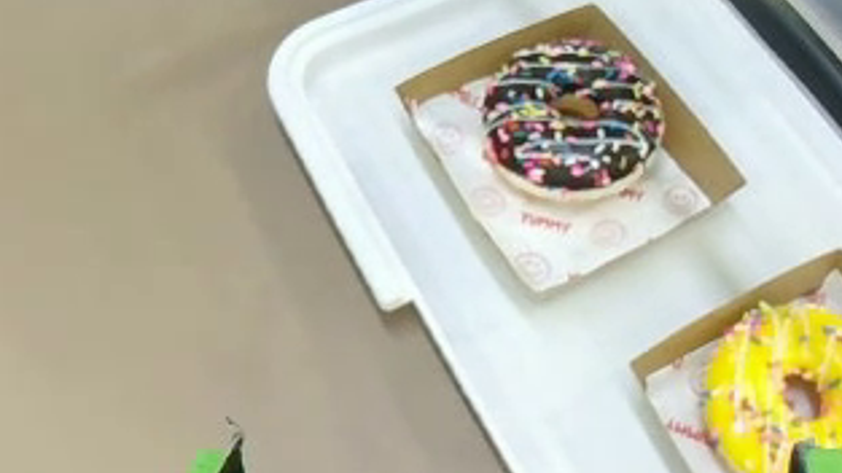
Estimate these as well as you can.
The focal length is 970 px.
Reading the image line by line, starting at the top like a page of text, which of the yellow donut near (805, 342) or the sprinkled chocolate donut near (571, 111) comes earlier?
the sprinkled chocolate donut

If the sprinkled chocolate donut near (571, 111) were stacked directly on top of the yellow donut near (805, 342), which way would the sprinkled chocolate donut near (571, 111) have to shift sideways in the image: right or left?
right

Listing the sprinkled chocolate donut near (571, 111) and the yellow donut near (805, 342) by position from left to right, someone accidentally reversed the order. Which ended up first, the yellow donut near (805, 342) or the sprinkled chocolate donut near (571, 111)?
the yellow donut

